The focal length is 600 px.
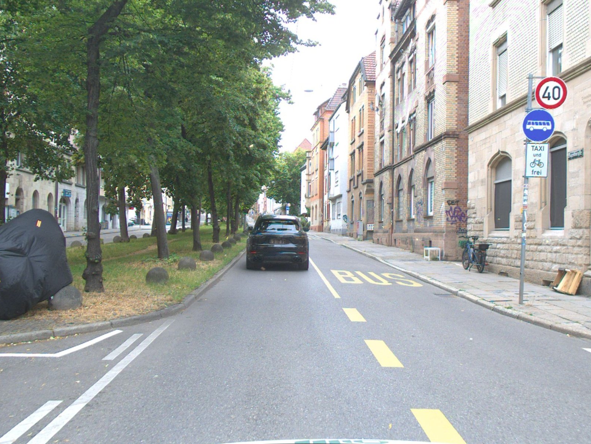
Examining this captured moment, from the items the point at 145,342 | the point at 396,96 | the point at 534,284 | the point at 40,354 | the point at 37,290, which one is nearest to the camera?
the point at 40,354

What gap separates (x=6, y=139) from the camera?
57.7ft

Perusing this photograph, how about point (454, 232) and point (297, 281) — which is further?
point (454, 232)

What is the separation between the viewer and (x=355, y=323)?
8.96 metres

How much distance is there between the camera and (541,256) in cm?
1523

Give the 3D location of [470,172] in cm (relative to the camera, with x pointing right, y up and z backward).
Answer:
(623, 167, -2102)

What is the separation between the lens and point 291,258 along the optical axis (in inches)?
697

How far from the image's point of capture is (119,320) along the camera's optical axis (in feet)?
28.0

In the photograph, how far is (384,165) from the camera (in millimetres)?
39283

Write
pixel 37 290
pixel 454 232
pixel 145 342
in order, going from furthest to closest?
pixel 454 232, pixel 37 290, pixel 145 342

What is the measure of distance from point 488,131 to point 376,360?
1448 cm

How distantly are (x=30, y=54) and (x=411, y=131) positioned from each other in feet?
79.3

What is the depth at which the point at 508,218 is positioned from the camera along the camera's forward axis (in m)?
17.9

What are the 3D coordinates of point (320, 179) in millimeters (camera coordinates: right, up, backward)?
(3239, 5302, -77632)

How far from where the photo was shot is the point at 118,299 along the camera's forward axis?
999 cm

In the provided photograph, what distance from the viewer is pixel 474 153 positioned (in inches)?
814

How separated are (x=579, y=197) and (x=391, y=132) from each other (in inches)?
913

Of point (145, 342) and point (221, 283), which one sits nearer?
point (145, 342)

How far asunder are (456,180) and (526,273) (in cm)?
870

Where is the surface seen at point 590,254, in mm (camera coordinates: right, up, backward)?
(6464, -676, -12916)

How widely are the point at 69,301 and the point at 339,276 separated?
930 cm

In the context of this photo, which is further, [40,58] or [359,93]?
[359,93]

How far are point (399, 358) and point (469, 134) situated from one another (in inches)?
627
